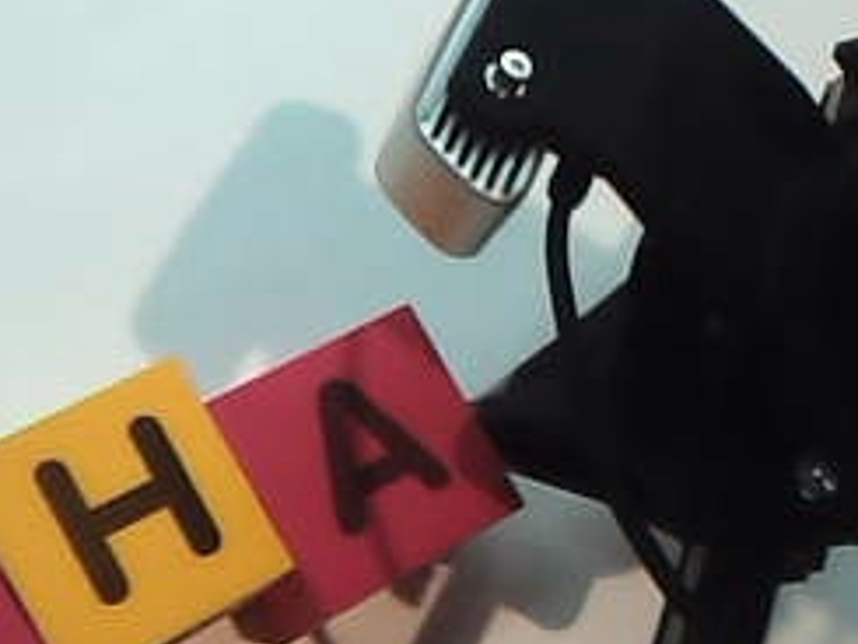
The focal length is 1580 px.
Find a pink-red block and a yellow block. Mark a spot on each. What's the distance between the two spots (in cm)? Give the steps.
Pink-red block: at (358, 439), depth ~ 33.1 cm
Yellow block: at (117, 516), depth ~ 31.1 cm
Offset in the image plane ~ 4.8 cm
Depth offset = 33.1 - 31.1 = 2.0 cm
Total distance = sqrt(offset in the image plane**2 + depth offset**2) = sqrt(4.8**2 + 2.0**2) = 5.2 cm
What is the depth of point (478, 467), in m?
0.338
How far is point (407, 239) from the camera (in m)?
0.403
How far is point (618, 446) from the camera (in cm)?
28.7
